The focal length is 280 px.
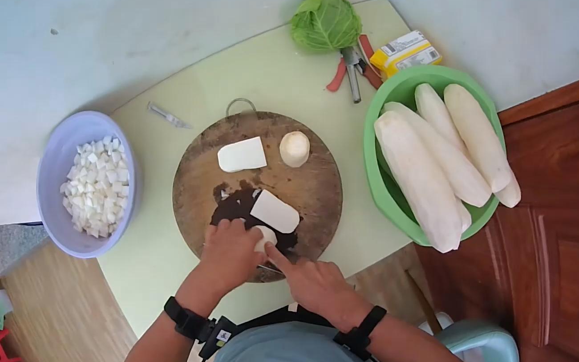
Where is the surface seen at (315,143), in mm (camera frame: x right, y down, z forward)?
(50, -74, 530)

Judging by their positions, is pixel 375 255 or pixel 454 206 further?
pixel 375 255

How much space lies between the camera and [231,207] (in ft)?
1.701

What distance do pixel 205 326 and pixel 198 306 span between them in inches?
1.85

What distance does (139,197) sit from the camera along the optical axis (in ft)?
1.781

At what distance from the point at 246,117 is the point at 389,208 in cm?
31.7

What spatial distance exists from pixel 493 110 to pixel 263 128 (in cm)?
48.5

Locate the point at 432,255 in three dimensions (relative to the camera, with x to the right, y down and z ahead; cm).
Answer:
(64.5, 32.9, 108.0)

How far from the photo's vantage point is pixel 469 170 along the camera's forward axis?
0.392 meters

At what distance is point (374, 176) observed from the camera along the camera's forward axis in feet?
1.467

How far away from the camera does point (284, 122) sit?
0.531 m

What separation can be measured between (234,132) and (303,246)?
0.259m

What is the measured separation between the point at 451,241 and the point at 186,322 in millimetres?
414

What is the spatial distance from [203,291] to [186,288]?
32 millimetres

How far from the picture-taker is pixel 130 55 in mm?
425

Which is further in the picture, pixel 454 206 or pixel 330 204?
pixel 330 204

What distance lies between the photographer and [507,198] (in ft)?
1.287

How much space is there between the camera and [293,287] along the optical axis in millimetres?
419

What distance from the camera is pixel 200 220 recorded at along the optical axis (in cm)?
51.2

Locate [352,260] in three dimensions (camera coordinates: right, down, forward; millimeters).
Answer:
(131, 162, 539)
